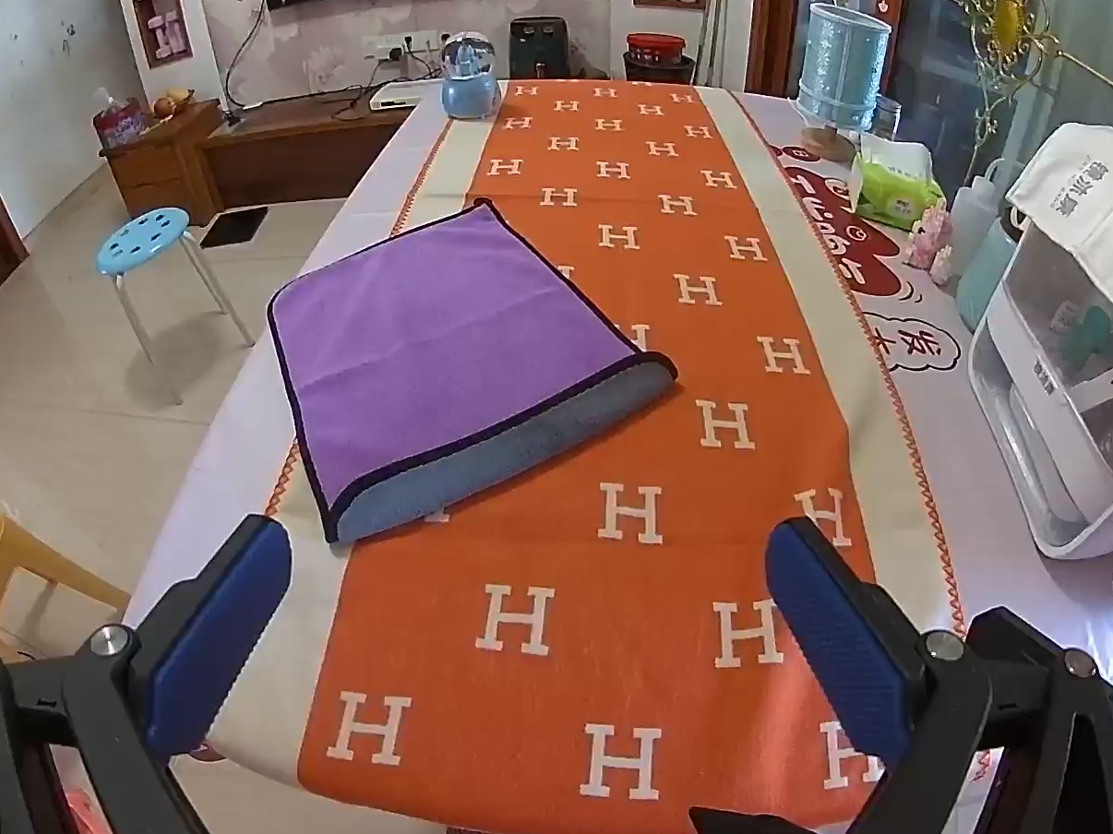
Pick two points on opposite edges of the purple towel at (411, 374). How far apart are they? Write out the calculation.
Physical size ≈ 29.5 cm
Edges: (295, 425), (587, 299)
Apparent size = √((587 - 295)² + (425 - 299)²) = 318 px
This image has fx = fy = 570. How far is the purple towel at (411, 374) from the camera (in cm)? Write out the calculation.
Distance = focal length · physical size / apparent size = 570 · 29.5 / 318 = 52.9 cm
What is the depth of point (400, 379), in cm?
48.3
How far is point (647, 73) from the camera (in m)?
1.815
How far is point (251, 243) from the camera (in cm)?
212.2
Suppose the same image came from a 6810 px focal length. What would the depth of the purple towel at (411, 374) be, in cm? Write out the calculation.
Distance = focal length · physical size / apparent size = 6810 · 29.5 / 318 = 631.7 cm
